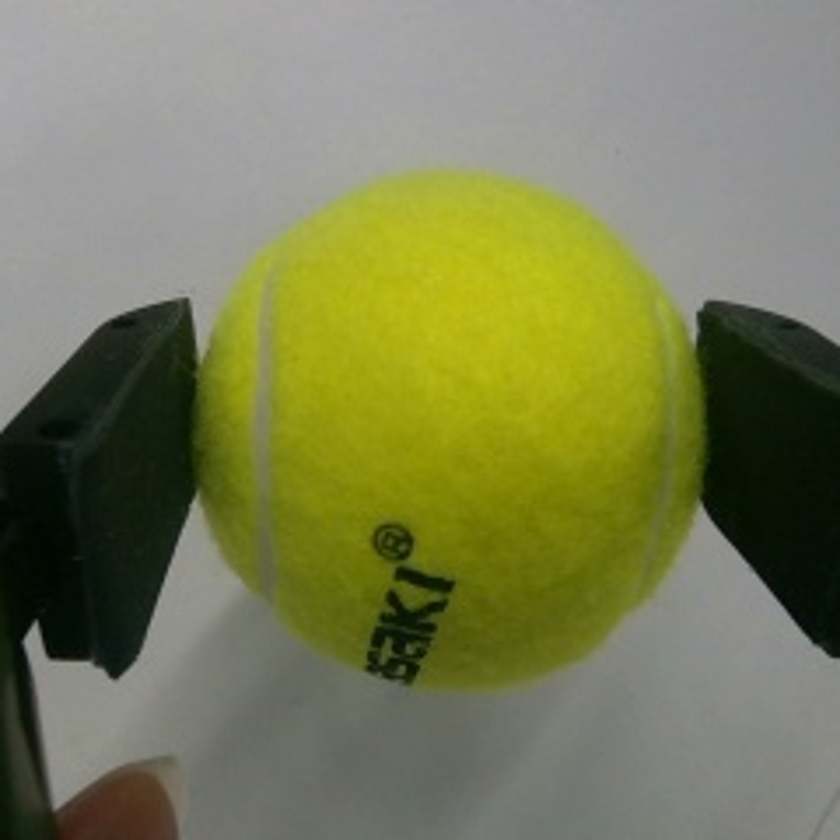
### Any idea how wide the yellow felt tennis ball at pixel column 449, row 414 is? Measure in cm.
~6.6 centimeters

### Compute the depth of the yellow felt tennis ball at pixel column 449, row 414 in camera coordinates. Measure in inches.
~3.3 inches

